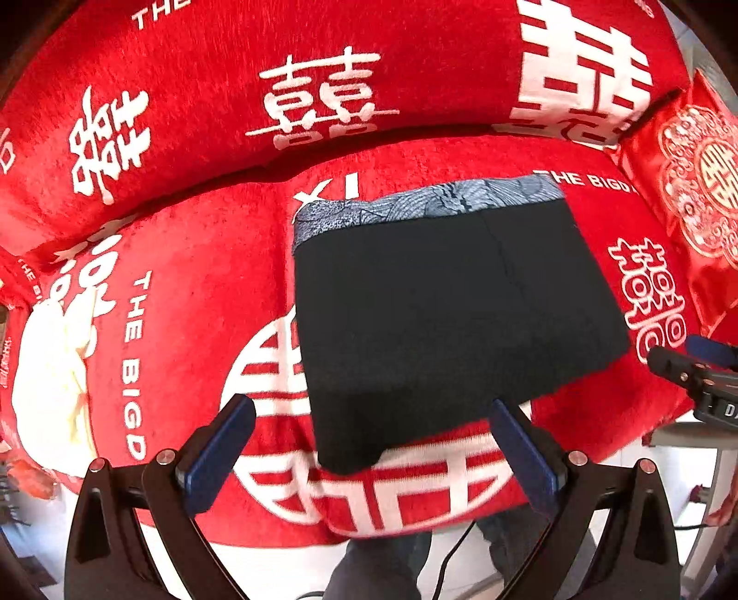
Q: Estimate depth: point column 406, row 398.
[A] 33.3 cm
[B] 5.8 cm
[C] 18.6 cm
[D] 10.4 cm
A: [C]
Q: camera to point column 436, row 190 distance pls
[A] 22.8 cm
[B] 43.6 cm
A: [A]
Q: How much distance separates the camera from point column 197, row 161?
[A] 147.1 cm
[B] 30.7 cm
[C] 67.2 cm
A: [B]
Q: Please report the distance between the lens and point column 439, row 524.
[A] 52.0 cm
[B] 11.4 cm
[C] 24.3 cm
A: [C]
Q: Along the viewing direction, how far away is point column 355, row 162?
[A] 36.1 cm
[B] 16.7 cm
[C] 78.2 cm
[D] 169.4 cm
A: [A]
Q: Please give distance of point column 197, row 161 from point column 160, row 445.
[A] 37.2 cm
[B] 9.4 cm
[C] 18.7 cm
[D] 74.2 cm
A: [A]
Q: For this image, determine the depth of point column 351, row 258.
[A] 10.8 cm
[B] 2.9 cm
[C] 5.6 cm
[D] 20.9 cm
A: [D]
